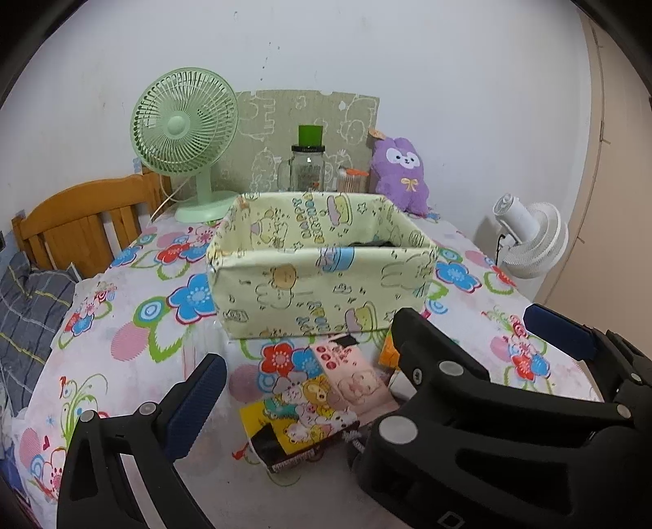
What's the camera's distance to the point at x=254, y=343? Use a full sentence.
The estimated depth of the point at x=254, y=343 from the camera is 23.5 cm.

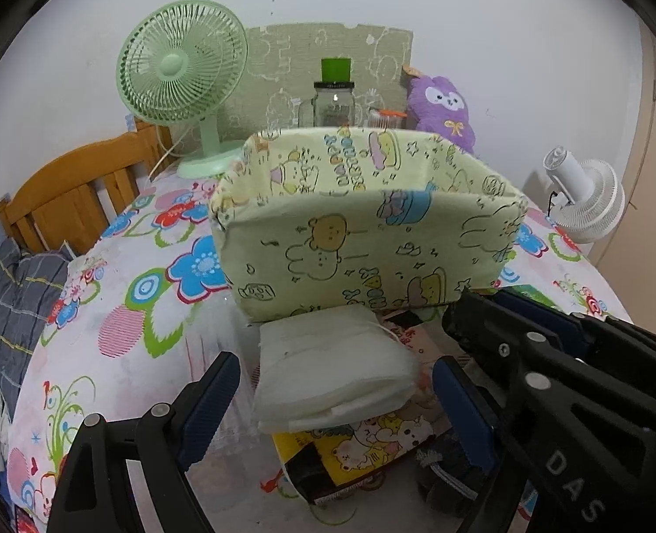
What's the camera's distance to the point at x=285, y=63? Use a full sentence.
The estimated depth of the point at x=285, y=63 from the camera is 45.6 cm.

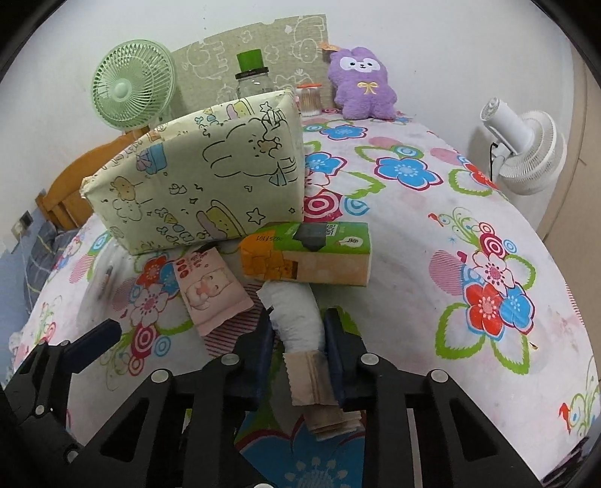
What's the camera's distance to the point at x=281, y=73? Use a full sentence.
The estimated depth of the point at x=281, y=73 from the camera is 45.5 cm.

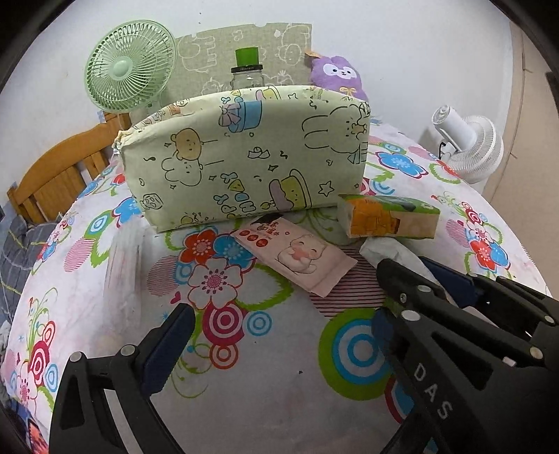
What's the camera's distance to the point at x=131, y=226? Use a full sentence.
The estimated depth of the point at x=131, y=226 from the camera is 17.2 cm.

